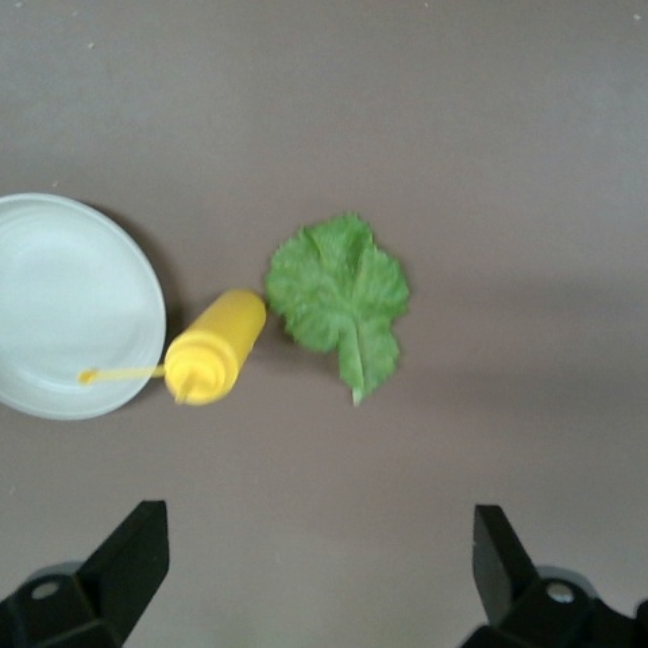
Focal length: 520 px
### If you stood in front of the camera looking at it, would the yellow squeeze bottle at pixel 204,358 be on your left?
no

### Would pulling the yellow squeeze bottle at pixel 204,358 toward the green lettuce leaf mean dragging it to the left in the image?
no

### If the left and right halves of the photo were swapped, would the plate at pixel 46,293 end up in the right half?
yes

